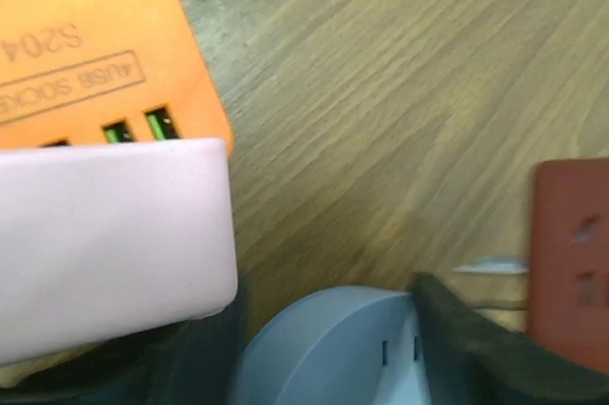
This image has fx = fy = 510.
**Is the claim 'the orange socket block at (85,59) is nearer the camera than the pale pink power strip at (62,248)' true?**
no

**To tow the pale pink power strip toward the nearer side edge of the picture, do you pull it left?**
yes

